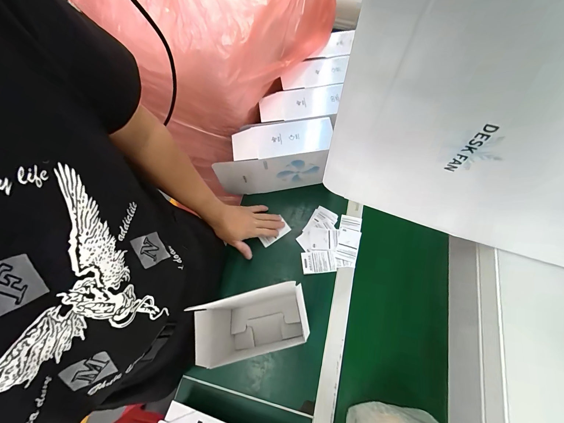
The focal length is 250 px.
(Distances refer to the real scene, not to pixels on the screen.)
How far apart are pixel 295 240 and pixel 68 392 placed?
49.3 cm

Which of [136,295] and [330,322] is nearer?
[136,295]

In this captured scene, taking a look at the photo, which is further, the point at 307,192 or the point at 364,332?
the point at 364,332

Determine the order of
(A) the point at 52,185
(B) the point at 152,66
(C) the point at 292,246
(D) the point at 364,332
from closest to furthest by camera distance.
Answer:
(A) the point at 52,185 < (B) the point at 152,66 < (C) the point at 292,246 < (D) the point at 364,332

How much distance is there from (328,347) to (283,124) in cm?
52.7

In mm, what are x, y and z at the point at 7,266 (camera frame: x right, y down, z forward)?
(-181, 36, 164)

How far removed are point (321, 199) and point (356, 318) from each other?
43.9 centimetres

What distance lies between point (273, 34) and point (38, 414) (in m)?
0.723

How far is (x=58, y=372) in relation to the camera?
0.212 metres

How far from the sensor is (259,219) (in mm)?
633

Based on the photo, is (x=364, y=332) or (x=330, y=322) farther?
(x=364, y=332)

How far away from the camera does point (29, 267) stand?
177 millimetres

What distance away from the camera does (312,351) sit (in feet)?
1.848

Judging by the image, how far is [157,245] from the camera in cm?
28.8

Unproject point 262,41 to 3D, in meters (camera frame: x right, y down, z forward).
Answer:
(-0.048, -0.412, 0.598)

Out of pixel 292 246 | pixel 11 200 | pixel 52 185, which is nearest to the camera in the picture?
pixel 11 200

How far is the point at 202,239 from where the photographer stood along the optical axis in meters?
0.499

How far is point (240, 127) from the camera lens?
60.4 centimetres

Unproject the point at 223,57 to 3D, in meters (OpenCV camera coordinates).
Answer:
(-0.109, -0.290, 0.467)

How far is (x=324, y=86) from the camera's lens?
0.632 meters

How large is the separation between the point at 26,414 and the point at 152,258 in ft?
0.475

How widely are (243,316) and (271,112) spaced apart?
48.9cm

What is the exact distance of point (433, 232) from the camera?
2.386ft
